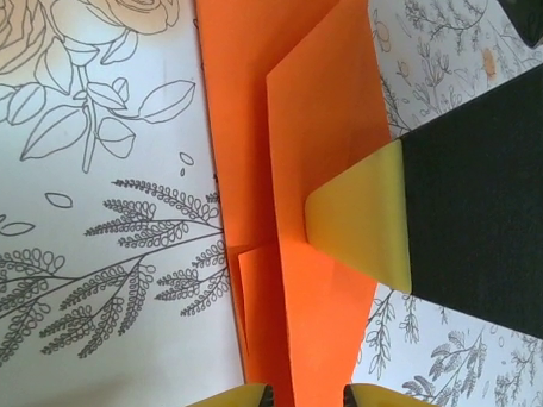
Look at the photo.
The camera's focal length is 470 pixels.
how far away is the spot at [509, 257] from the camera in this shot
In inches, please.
Roughly 3.6 inches
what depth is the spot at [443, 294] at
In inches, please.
Roughly 3.9 inches
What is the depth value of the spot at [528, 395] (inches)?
Roughly 10.2 inches
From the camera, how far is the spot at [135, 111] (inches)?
Roughly 4.6 inches
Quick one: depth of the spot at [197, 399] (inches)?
Roughly 4.5 inches
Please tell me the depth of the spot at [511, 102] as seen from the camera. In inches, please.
Roughly 3.6 inches
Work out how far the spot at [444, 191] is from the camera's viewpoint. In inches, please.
Roughly 3.9 inches
